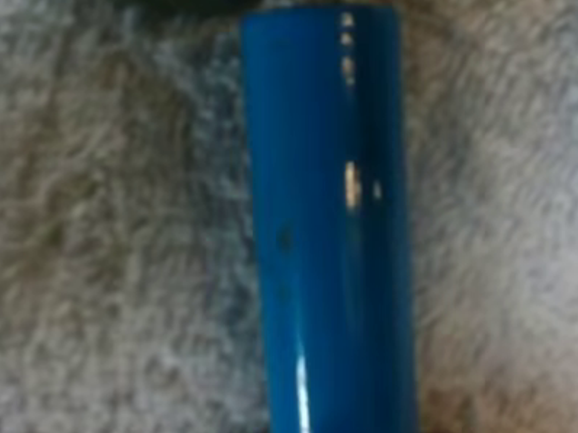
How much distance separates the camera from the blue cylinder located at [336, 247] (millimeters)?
77mm

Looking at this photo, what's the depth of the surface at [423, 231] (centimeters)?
10.1cm

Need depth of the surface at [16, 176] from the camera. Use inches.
4.0in

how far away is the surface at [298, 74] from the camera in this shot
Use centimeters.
7.6cm

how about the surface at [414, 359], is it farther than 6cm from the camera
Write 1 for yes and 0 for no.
1

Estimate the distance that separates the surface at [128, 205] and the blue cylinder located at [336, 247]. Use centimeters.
3.4cm

